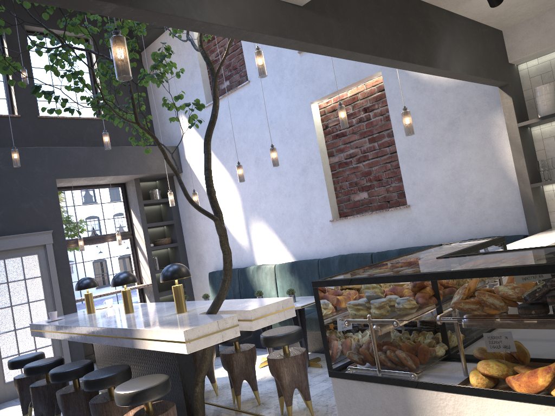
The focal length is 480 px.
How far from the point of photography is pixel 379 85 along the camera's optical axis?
5779 mm

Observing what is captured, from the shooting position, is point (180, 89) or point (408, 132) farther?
point (180, 89)

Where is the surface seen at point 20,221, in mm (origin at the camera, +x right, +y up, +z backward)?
(-3696, -133, -6922)

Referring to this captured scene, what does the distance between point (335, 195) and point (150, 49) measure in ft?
17.0

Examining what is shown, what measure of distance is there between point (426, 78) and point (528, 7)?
134 centimetres

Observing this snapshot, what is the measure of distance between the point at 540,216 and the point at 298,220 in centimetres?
325

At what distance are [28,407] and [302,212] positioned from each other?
13.1ft

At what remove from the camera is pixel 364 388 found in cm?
209

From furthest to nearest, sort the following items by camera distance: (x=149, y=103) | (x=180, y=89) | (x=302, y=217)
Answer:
(x=149, y=103) > (x=180, y=89) > (x=302, y=217)

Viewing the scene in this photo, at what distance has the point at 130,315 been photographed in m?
4.53

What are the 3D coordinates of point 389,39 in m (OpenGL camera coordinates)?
(0.71, 1.10, -3.05)

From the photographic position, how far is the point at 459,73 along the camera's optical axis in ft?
12.0

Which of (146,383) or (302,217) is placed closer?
(146,383)

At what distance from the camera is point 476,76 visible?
384cm

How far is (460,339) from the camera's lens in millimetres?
1740

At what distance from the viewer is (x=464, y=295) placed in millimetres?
1710

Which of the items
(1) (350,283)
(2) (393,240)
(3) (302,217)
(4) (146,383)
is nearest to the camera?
(1) (350,283)

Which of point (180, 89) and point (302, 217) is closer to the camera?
point (302, 217)

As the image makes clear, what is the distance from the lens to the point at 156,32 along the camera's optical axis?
880 centimetres

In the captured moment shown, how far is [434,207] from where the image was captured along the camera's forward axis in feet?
17.2

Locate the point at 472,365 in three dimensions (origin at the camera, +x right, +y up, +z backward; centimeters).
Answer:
(70, -55, -172)

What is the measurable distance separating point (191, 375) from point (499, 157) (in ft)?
11.6

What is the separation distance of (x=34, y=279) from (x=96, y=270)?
1.43m
